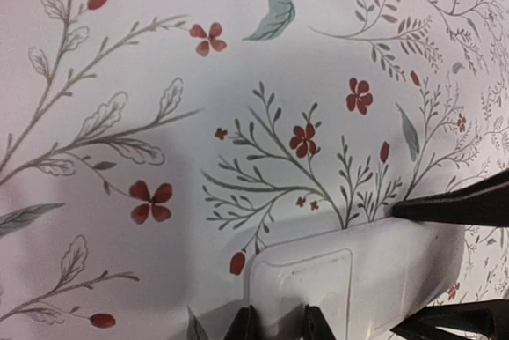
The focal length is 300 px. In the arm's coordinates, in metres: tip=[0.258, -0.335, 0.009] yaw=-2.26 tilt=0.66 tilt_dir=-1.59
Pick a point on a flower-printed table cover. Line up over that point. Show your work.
Flower-printed table cover: pixel (206, 113)
Going straight down, the gripper lands at: (279, 321)
Error right in the picture: about -0.020 m
Error up in the picture: about 0.069 m
Picture right, in the arm's axes = (cos(yaw), sin(yaw)) = (cos(-2.26), sin(-2.26)) = (-0.636, -0.772)
Picture up, in the arm's axes = (-sin(yaw), cos(yaw)) = (0.772, -0.636)
Move = error right * picture right + error up * picture up = -0.020 * (-0.636, -0.772) + 0.069 * (0.772, -0.636) = (0.066, -0.028) m
New position = tip + move = (0.258, -0.335) + (0.066, -0.028) = (0.324, -0.363) m
Distance to move = sqrt(0.066^2 + (-0.028)^2) = 0.072 m
Lined up before moving (within 0.02 m)? 0.072 >= 0.02, so no
